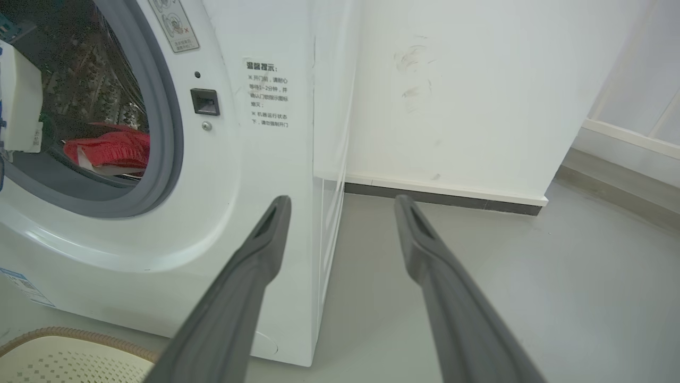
deeper of the baseboard @ column 441, row 192 and the point at column 524, row 303 - the baseboard @ column 441, row 192
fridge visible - no
